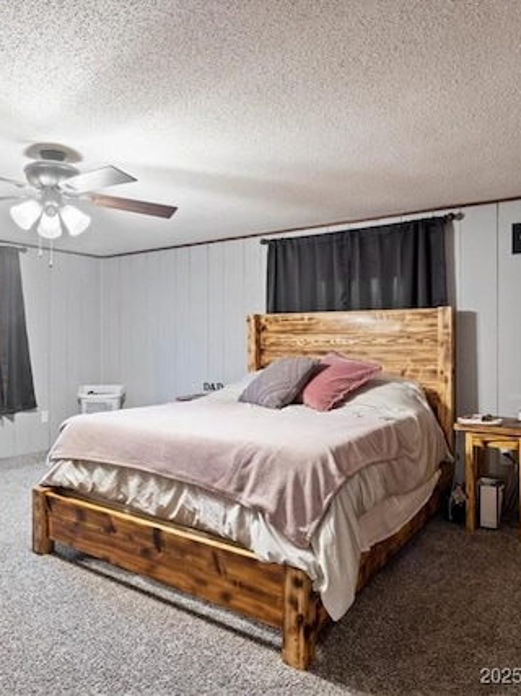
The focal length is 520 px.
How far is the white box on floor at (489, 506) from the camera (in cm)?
334.8
